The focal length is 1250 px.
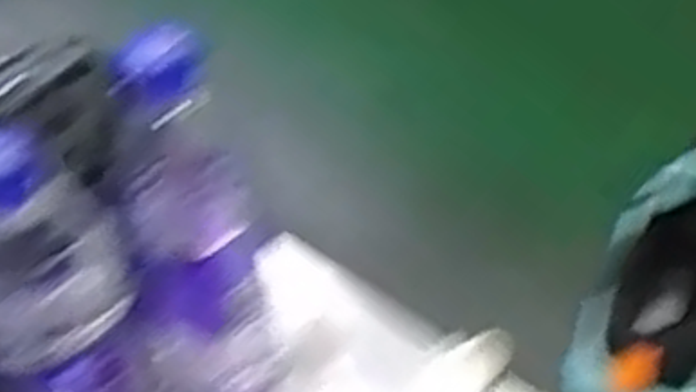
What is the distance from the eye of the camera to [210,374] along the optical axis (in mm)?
653

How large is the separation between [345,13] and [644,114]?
259 mm

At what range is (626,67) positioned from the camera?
2.974 feet

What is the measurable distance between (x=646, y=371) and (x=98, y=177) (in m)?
0.28

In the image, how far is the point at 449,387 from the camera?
64.5 centimetres

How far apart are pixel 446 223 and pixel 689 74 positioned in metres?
0.21

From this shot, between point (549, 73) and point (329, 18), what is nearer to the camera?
point (329, 18)

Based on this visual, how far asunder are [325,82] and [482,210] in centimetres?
16.9

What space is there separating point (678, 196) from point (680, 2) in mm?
316

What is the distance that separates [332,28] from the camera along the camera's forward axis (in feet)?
2.65

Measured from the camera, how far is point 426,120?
2.853 ft

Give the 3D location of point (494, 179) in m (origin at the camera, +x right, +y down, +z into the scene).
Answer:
(0.107, -0.012, 0.907)

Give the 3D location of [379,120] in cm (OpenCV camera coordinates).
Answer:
(2.2, -5.2, 85.3)

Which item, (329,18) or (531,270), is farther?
(531,270)

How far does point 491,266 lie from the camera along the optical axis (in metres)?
0.93

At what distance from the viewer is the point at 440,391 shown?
64.1cm

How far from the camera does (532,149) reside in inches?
35.94

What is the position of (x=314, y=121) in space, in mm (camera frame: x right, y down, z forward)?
(-22, -49, 826)

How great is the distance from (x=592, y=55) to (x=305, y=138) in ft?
0.74

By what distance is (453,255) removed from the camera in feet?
3.01
